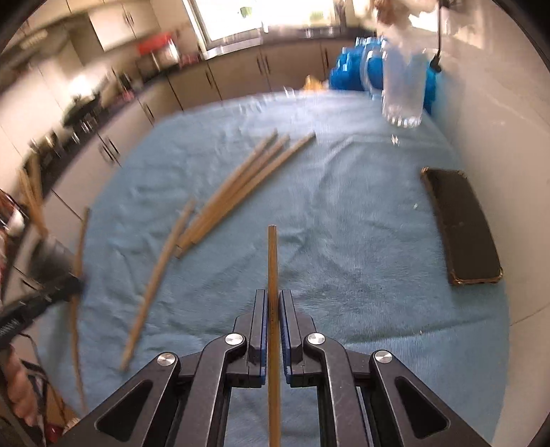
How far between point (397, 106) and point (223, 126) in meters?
0.335

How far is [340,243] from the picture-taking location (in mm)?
202

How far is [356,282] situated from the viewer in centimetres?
17.6

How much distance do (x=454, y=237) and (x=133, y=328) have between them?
0.359m

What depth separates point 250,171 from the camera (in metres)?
0.290

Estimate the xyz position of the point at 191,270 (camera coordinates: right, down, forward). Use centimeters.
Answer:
(-8.9, 4.9, 21.6)

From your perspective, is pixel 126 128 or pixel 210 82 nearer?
pixel 126 128

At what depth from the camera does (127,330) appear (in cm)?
18.2

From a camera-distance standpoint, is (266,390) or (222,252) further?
(222,252)

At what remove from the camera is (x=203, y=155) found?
1.149ft

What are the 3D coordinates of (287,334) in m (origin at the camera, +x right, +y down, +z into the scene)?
(0.005, 0.046, 0.082)

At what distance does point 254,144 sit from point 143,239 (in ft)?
0.723

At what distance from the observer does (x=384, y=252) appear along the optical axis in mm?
187

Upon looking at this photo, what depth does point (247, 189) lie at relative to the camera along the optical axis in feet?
0.885

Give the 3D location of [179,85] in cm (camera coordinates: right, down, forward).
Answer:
(-69.2, -103.8, 126.7)

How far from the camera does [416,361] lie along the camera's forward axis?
12.1cm

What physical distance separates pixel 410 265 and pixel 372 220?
6.1 cm

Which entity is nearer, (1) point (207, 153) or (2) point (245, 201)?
(2) point (245, 201)

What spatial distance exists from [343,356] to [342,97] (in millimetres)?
480

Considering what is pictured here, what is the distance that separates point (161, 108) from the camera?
1.234 metres

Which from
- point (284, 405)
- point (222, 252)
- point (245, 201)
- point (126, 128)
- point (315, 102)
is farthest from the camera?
point (126, 128)

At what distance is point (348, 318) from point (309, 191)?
0.148m

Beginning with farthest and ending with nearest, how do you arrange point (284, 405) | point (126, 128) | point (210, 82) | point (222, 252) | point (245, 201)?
1. point (210, 82)
2. point (126, 128)
3. point (245, 201)
4. point (222, 252)
5. point (284, 405)
